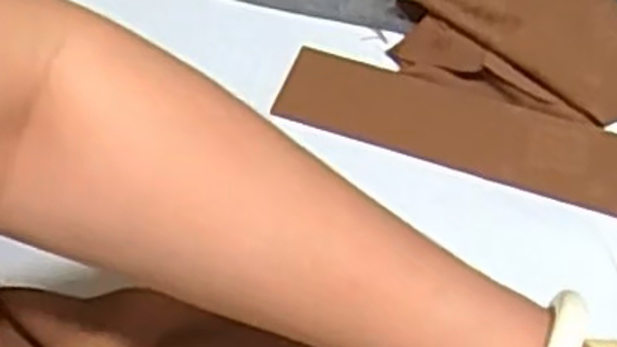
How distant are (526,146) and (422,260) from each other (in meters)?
0.265

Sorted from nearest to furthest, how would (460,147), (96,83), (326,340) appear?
(96,83) < (326,340) < (460,147)

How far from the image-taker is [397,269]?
36.1cm

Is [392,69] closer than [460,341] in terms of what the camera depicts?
No

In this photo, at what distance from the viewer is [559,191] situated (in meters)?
0.597

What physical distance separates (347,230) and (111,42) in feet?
0.353

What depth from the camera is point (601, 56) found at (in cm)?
62.5

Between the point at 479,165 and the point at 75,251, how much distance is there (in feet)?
1.052

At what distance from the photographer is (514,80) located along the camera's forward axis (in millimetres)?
626

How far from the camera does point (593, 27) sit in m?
0.630

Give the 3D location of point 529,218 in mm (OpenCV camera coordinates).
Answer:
(139, 28, 607)

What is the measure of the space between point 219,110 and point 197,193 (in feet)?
0.106

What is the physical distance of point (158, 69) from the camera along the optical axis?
13.71 inches

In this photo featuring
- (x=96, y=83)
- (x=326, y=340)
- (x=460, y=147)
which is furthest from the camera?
(x=460, y=147)

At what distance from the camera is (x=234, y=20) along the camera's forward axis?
2.303 ft

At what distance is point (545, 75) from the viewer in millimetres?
625

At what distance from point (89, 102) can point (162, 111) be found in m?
0.026

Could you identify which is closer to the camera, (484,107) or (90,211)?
(90,211)

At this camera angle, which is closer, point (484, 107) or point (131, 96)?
point (131, 96)

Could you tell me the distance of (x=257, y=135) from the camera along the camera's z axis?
0.358m

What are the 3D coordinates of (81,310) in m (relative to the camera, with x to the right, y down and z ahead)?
(-0.111, 0.067, 0.486)

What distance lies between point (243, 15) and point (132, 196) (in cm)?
37.9

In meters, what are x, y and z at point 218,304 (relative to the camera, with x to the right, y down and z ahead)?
(-0.034, 0.049, 0.366)
